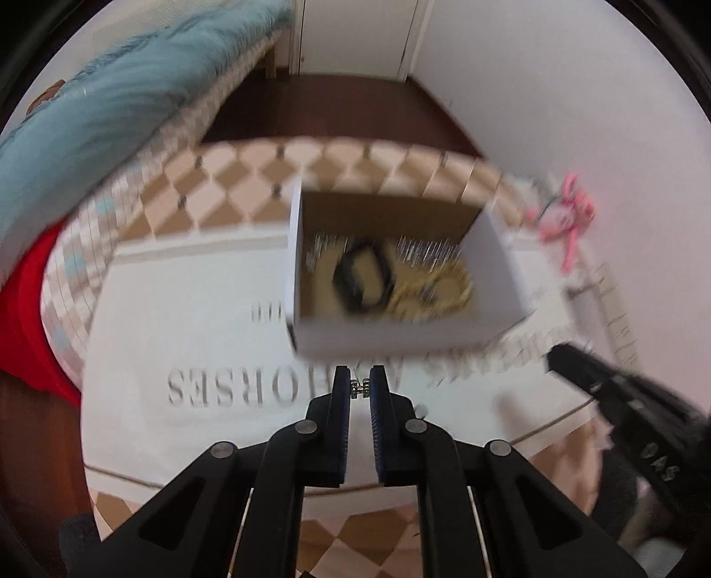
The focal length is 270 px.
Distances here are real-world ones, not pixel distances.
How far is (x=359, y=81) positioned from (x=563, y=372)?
2.20 m

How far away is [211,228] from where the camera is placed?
10.11 inches

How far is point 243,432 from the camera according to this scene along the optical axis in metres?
0.18

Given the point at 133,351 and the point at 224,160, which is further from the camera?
the point at 224,160

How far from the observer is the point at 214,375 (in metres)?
0.20

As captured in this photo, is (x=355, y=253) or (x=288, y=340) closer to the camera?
(x=288, y=340)

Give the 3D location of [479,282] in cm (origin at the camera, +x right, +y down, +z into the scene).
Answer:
(12.2, -2.0, 25.2)

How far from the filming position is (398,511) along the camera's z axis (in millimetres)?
168

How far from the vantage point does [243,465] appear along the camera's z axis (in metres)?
0.06

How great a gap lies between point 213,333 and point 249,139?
1.19m

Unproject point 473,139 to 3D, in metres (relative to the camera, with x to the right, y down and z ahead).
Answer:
(0.611, -0.847, 1.147)

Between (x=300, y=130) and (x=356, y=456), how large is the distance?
1340 millimetres

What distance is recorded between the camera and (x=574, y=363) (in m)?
0.11

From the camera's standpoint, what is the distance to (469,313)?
9.97 inches

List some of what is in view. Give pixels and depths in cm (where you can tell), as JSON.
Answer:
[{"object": "black bangle", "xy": [362, 278]}, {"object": "white cardboard box", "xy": [391, 336], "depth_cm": 18.7}, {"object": "teal fluffy blanket", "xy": [111, 111]}]

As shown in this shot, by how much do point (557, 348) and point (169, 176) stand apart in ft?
1.51

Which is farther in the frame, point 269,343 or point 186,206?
point 186,206

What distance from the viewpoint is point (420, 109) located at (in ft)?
4.69
